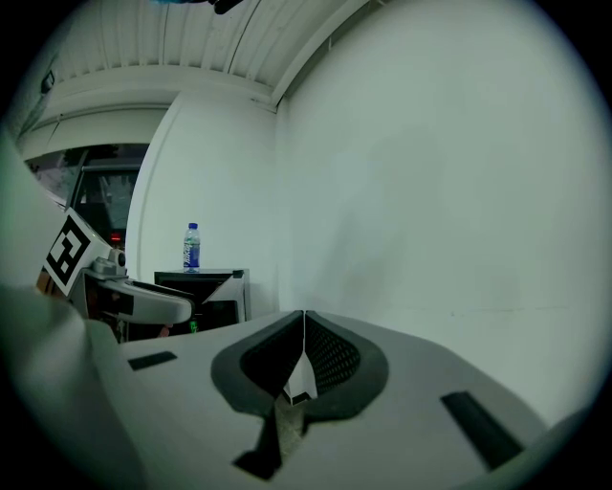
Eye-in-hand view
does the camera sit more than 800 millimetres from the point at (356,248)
No.
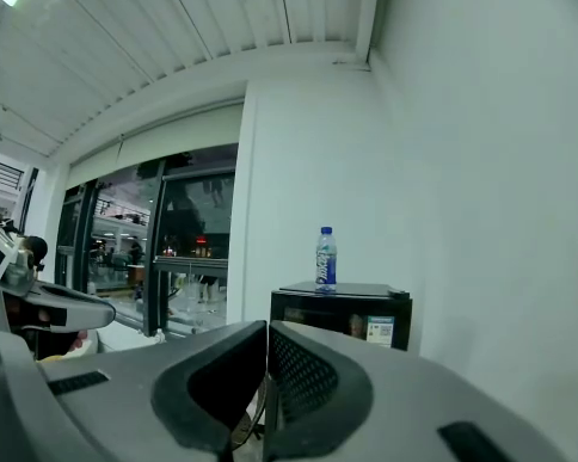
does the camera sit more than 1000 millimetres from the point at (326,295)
No.
